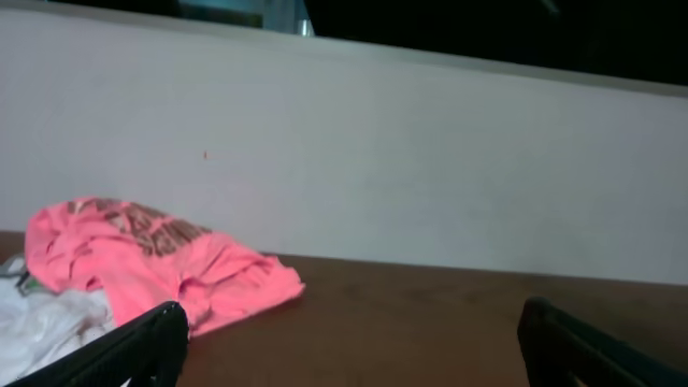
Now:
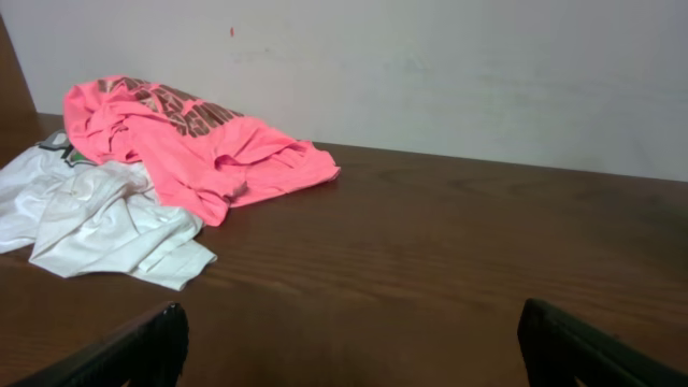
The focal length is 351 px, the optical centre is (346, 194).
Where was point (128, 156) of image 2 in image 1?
[89, 283]
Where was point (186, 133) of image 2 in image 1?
[152, 253]
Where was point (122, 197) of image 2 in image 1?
[77, 333]
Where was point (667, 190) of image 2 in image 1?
[608, 290]
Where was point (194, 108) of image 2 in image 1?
[162, 225]
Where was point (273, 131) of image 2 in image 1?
[240, 247]
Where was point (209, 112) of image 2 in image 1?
[177, 229]
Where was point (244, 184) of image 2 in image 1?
[208, 308]
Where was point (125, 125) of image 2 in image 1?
[89, 248]
